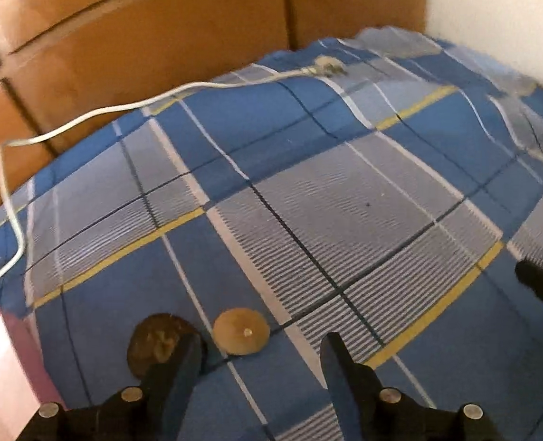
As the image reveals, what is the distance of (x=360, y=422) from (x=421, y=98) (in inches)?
11.91

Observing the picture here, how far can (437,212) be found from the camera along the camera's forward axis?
19.3cm

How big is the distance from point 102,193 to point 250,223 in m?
0.150

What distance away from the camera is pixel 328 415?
121 millimetres

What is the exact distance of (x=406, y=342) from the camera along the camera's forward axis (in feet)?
0.458

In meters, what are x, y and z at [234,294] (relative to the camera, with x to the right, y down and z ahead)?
(-0.022, 0.044, 0.170)

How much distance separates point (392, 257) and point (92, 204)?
25.0cm

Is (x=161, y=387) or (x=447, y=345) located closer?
(x=161, y=387)

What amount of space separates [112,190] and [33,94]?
0.191 m

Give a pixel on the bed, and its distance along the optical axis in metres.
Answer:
[357, 225], 0.193 metres

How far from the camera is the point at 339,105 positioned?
0.265 meters

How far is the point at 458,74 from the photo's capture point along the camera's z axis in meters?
0.352

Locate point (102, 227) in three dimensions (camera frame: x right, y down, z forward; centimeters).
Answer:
(-13.9, 0.2, 21.4)

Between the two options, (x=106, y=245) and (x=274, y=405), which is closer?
(x=274, y=405)

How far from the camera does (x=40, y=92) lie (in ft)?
0.806

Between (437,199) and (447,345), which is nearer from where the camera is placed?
(447,345)

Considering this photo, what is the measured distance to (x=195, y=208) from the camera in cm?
21.6

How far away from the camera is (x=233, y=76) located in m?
0.353
